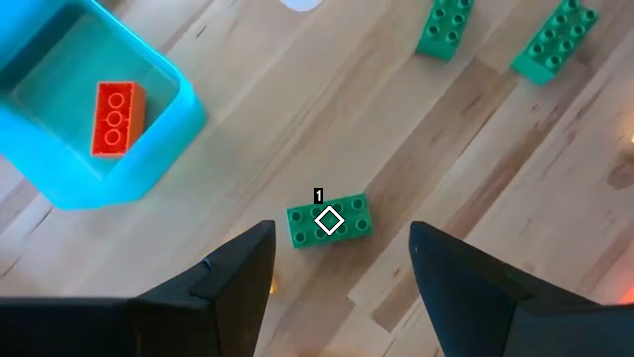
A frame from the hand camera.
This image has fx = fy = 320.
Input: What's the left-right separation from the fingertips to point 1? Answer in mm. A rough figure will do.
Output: 3 mm to the left
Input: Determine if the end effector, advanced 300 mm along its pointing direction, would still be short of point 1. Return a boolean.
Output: False
